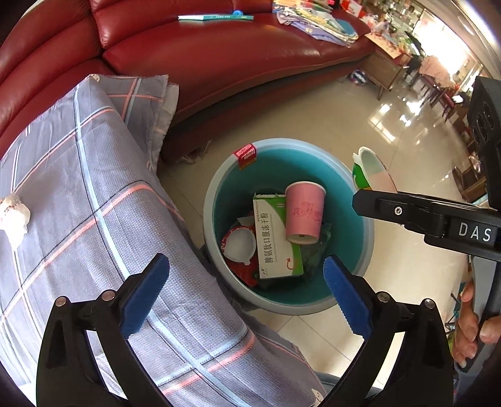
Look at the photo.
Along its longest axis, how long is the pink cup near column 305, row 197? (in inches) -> 3.9 in
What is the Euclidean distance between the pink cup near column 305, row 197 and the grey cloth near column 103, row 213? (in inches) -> 10.4 in
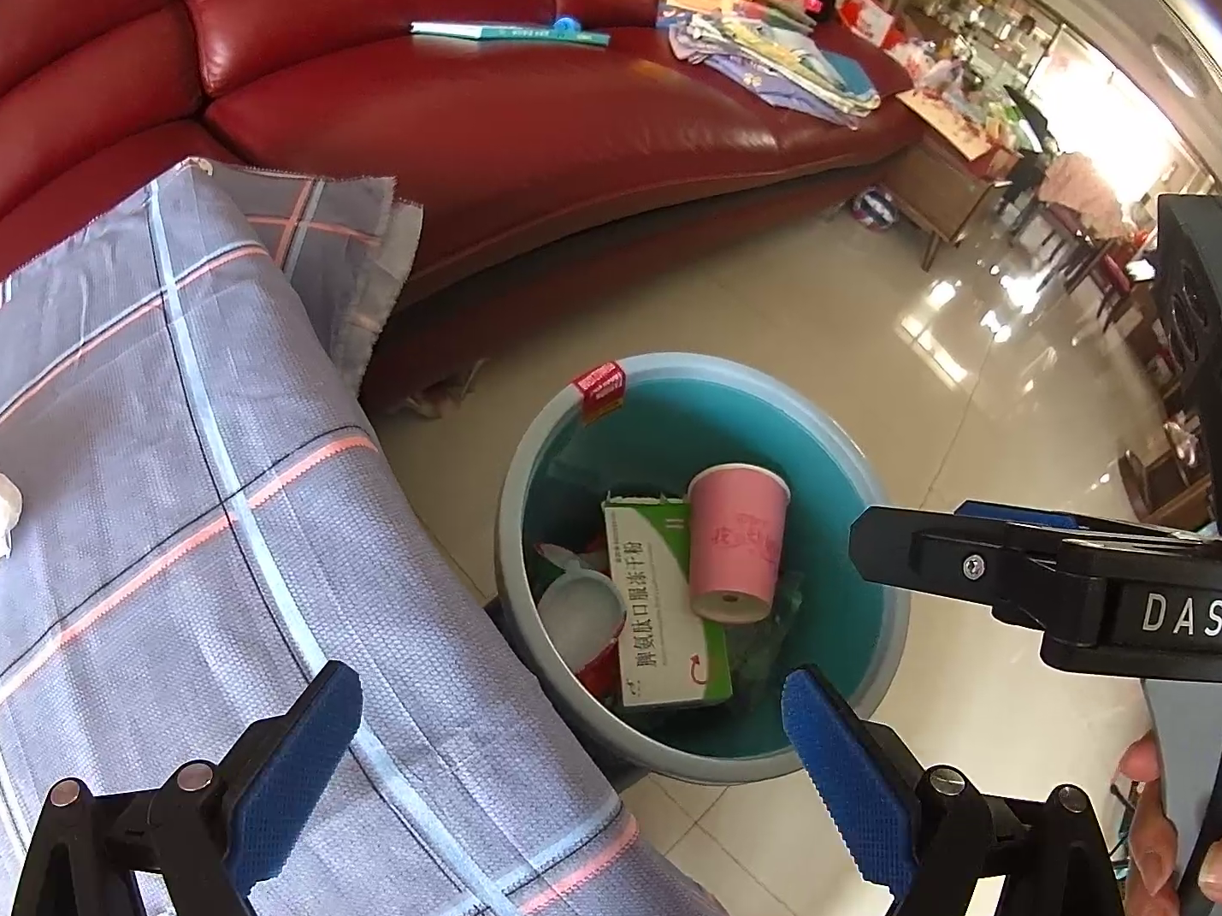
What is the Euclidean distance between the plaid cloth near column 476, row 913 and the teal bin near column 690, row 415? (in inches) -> 11.5 in
